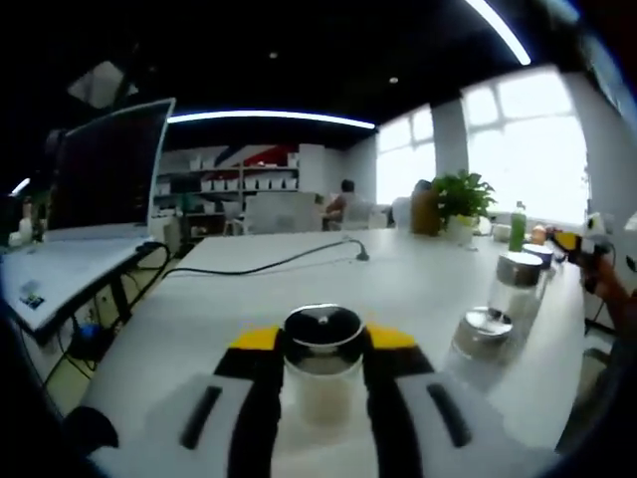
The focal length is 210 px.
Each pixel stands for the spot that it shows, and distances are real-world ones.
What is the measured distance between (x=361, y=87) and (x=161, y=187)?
4813mm

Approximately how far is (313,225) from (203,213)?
398.8 cm

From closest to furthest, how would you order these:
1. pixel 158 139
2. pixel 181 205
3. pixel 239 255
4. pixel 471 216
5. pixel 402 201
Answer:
pixel 158 139, pixel 239 255, pixel 471 216, pixel 402 201, pixel 181 205

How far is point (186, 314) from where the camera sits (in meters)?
0.257

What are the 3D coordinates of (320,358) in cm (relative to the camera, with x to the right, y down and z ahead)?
(-0.1, 5.8, 8.7)

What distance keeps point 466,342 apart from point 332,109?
4515 millimetres

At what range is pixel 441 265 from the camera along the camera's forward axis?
1.723 feet

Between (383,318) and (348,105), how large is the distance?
13.988 ft

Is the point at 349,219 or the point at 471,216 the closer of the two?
the point at 471,216

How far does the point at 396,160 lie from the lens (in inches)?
146.56

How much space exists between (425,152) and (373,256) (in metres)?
3.187

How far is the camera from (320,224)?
3073mm

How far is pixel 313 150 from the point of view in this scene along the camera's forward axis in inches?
206.92

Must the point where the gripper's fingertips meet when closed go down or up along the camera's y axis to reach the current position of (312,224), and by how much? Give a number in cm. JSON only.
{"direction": "up", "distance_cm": 13.6}

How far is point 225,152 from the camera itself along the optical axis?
4554mm

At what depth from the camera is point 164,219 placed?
260.2cm

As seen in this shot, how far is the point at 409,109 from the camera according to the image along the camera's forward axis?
10.039 ft

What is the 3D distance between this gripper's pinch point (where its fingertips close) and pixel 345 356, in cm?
3.8

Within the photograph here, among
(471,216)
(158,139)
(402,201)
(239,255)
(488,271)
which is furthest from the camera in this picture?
(402,201)

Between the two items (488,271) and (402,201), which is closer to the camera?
(488,271)

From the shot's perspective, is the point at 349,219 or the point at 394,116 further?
the point at 394,116

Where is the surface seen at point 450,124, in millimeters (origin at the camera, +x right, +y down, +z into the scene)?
(1873, -1648, 2337)

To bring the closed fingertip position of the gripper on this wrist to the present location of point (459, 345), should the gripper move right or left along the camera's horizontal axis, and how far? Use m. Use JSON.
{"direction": "right", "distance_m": 0.100}

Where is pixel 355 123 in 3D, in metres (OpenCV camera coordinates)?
(0.639, -2.248, 3.705)

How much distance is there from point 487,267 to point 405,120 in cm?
380.2

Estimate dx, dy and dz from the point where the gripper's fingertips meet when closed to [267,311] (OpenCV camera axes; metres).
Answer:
(-0.085, 0.066, 0.176)

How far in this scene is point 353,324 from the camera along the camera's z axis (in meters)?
0.109
